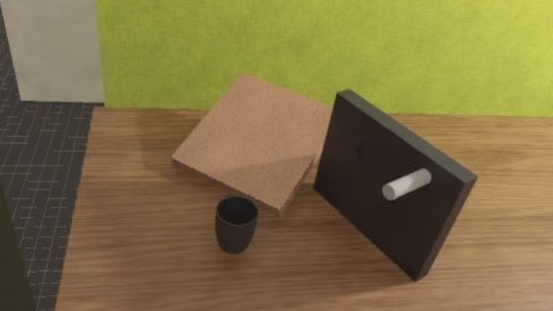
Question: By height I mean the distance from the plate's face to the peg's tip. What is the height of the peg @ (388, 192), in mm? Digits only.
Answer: 56

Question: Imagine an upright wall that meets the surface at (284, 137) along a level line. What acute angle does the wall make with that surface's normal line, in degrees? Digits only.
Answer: 20

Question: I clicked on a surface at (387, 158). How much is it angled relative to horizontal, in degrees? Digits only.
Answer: 90

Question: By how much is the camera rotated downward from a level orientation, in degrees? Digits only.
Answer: 36

